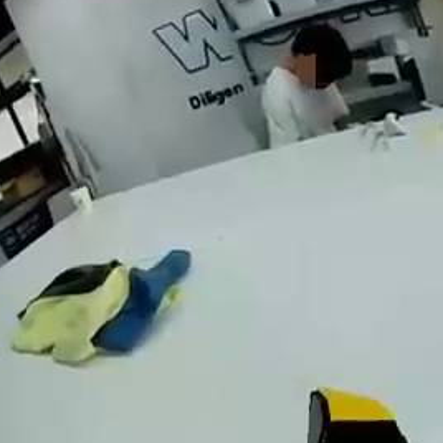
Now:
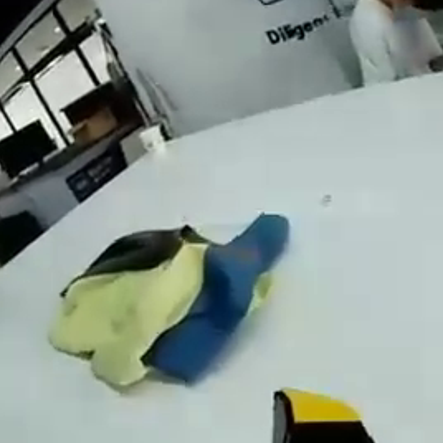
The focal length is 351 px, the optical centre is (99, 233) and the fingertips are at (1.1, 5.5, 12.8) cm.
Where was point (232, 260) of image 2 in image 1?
[148, 274]
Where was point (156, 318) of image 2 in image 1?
[100, 312]
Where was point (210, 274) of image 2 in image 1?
[134, 284]
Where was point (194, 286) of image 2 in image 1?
[123, 293]
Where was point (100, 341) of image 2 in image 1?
[58, 337]
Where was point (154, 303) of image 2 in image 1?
[98, 303]
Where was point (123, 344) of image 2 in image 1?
[76, 335]
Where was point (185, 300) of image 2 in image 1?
[118, 301]
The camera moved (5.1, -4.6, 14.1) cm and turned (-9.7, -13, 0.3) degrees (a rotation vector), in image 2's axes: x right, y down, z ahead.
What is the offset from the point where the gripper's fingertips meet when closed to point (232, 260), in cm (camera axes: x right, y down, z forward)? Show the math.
Match in image 1: (148, 274)
Lens distortion: small
With the camera's turn undone = (148, 274) rotated by (9.7, 13, -0.3) degrees = (233, 214)
Disparity in y = 214 - 260 = -46 px
Pixels from centre = 214 - 233 = -19 px
Depth = (focal length × move down - pixels from centre × move ahead) / disparity = (351 × (-4.6) - (-19) × 14.1) / (-46) = (-1614.6 - (-267.9)) / (-46) = -1346.7 / (-46) = 29.3 cm
Right of the camera ≈ 11.7 cm
Down from the camera ≈ 2.4 cm
Offset = (right, down, depth) - fingertips = (11.7, 2.4, 29.3) - (1.1, 5.5, 12.8) = (10.6, -3.1, 16.5) cm
Between the fingers? no
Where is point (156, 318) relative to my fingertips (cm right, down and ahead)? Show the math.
Match in image 1: (100, 312)
Lens distortion: small
With the camera's turn undone = (100, 312) rotated by (9.7, 13, -0.3) degrees = (181, 252)
Disparity in y = 252 - 318 = -66 px
Pixels from centre = 252 - 233 = 19 px
Depth = (focal length × move down - pixels from centre × move ahead) / disparity = (351 × (-4.6) - 19 × 14.1) / (-66) = (-1614.6 - 267.9) / (-66) = -1882.5 / (-66) = 28.5 cm
Right of the camera ≈ 4.7 cm
Down from the camera ≈ 7.1 cm
Offset = (right, down, depth) - fingertips = (4.7, 7.1, 28.5) - (1.1, 5.5, 12.8) = (3.6, 1.6, 15.7) cm
Between the fingers? no
